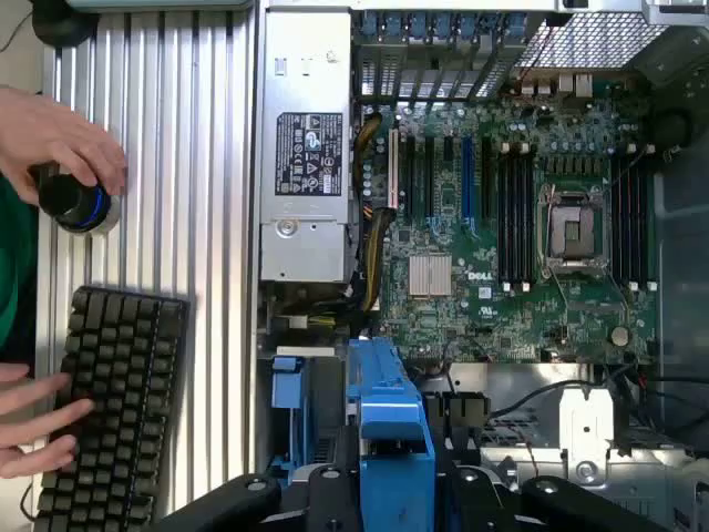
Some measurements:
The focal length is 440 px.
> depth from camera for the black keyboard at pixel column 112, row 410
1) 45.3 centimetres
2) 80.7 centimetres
1)
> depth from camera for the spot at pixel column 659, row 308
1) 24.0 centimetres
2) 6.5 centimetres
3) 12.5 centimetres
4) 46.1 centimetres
4)
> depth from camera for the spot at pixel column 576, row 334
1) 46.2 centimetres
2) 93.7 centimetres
1)
